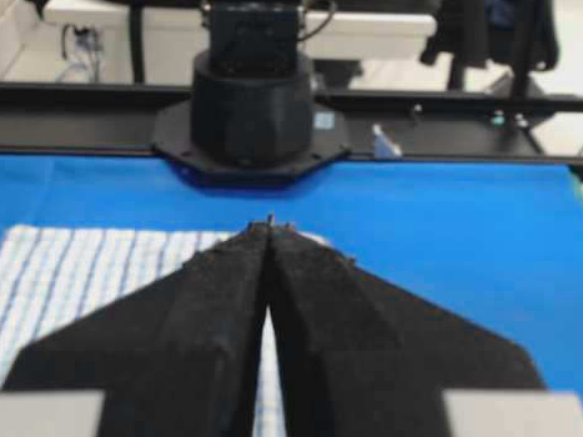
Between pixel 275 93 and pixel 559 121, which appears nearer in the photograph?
pixel 275 93

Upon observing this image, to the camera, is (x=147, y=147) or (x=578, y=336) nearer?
(x=578, y=336)

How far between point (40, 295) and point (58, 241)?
0.264 ft

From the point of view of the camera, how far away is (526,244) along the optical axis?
73.3 centimetres

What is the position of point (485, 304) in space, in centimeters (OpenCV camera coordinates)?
(15.5, 6.9, 65.1)

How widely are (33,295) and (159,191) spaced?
196 mm

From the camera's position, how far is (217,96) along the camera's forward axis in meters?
0.798

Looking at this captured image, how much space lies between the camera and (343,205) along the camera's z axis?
30.75 inches

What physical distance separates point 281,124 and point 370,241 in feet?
0.554

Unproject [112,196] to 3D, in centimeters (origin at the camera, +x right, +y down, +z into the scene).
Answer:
(-17.7, -2.2, 77.8)

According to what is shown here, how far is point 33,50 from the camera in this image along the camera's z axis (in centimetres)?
304.1

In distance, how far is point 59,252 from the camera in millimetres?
688

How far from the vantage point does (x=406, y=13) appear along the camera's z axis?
1.589 metres

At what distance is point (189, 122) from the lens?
0.910 metres

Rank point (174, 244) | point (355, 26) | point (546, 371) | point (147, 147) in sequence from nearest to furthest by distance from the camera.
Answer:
point (546, 371)
point (174, 244)
point (147, 147)
point (355, 26)

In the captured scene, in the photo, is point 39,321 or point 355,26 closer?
point 39,321

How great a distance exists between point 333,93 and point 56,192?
38.3cm

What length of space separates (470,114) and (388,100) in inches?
3.98

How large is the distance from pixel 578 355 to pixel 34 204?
0.500 meters

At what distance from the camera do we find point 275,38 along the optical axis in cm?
77.6

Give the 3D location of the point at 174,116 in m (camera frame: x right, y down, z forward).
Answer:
(-0.137, -0.119, 0.924)

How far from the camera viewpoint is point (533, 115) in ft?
3.305

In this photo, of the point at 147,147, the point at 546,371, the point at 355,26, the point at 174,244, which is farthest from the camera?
the point at 355,26
